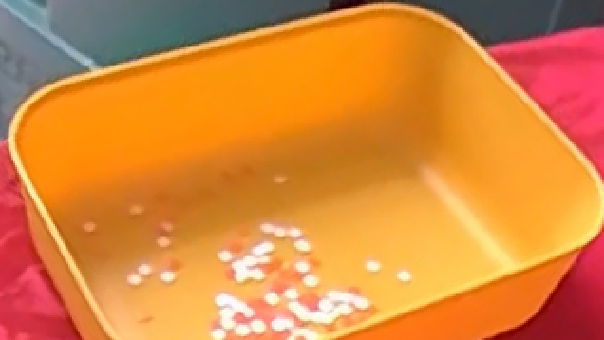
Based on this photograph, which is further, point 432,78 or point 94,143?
point 432,78

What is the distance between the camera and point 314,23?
483mm

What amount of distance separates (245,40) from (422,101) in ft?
0.267

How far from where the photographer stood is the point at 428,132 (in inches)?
20.08

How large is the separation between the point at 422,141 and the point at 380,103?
1.00 inches

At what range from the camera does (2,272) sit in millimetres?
443

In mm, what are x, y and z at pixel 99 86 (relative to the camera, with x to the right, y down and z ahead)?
(-75, -31, 448)

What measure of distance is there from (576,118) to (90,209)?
0.229 metres

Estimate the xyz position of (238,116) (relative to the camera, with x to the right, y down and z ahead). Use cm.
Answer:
(-2.5, -2.1, 48.2)

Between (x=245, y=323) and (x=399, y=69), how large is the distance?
128 millimetres

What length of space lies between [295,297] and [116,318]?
6.7 centimetres

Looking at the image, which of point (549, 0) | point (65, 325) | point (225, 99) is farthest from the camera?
point (549, 0)

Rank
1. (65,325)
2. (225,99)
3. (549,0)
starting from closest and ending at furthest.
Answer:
(65,325)
(225,99)
(549,0)

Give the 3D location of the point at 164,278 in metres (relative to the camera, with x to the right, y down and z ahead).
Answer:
(-0.052, 0.041, 0.451)

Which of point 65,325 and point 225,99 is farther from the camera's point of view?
point 225,99

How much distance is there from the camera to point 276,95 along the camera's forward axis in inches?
19.11

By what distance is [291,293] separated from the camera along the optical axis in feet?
1.485

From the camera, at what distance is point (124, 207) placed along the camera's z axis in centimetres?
47.1

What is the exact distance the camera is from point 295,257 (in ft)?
1.537

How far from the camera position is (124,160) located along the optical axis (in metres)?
0.465

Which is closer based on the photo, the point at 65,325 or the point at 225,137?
the point at 65,325

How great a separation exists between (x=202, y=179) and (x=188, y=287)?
5.2cm

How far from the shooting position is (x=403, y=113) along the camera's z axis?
0.505 m
